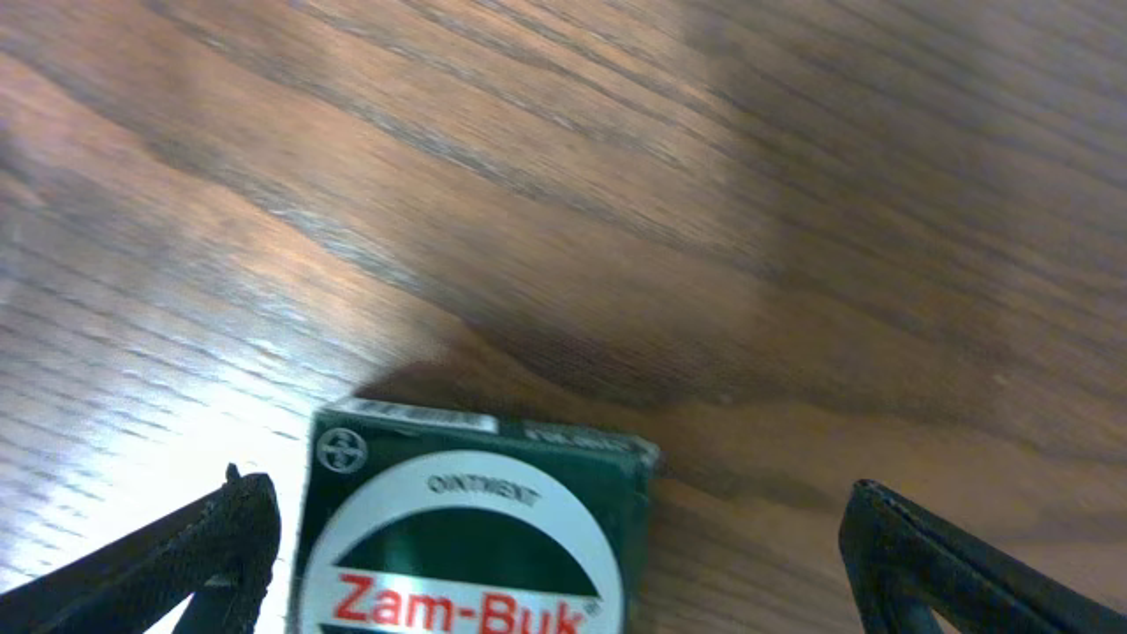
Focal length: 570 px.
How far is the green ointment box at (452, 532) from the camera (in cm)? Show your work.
Real size ≈ 6.1 cm
Edges: (303, 513), (643, 557)
Size in the image = √((643 - 303)² + (557 - 513)²) = 343 px
Distance = focal length · real size / size in the image = 570 · 6.1 / 343 = 10.1 cm
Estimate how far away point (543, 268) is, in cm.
12.8
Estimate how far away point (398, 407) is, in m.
0.116
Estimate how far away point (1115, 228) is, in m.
0.144
